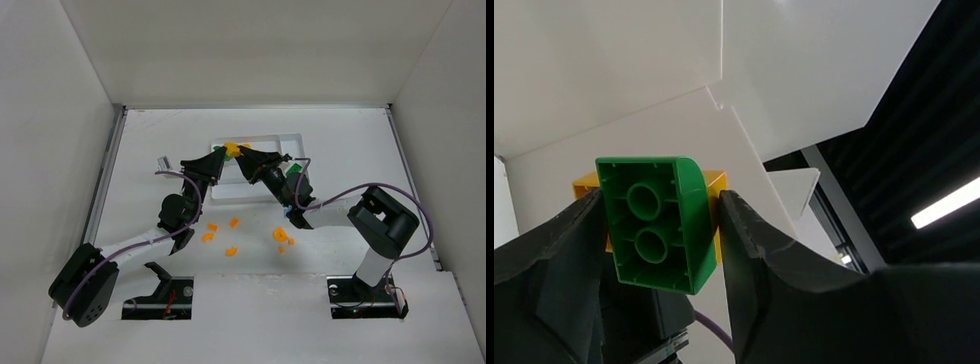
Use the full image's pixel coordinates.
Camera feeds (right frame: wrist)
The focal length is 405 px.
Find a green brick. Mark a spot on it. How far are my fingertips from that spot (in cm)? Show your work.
Where the fingertips would meet: at (669, 197), depth ≈ 14.9 cm
Green brick: at (652, 225), depth ≈ 13.3 cm
Forward = object depth - fingertip depth = 13.3 - 14.9 = -1.6 cm
Right of the fingertips ≈ -0.5 cm
Down from the fingertips ≈ 0.7 cm
Total distance = sqrt(forward^2 + right^2 + down^2) = sqrt((-1.6)^2 + (-0.5)^2 + 0.7^2) = 1.8 cm
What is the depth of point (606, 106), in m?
0.91
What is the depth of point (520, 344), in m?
0.07
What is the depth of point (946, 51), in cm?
211.2
